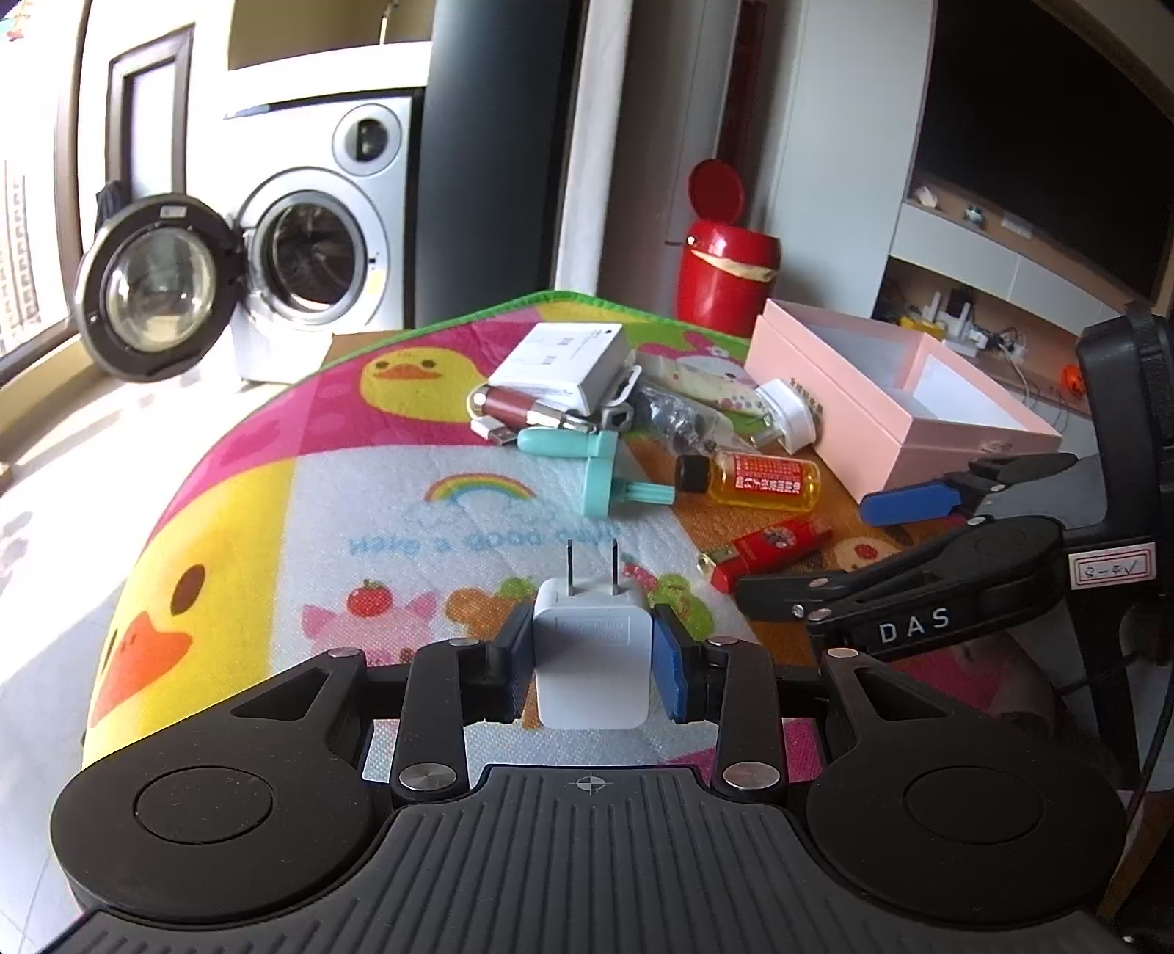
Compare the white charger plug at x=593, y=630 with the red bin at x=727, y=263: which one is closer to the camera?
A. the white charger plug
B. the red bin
A. the white charger plug
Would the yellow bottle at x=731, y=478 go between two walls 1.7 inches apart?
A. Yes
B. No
A. Yes
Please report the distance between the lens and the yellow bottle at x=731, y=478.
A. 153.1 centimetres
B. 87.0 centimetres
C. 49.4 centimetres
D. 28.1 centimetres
D. 28.1 centimetres
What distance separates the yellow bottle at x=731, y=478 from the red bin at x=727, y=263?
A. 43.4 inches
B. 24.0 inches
A. 43.4 inches
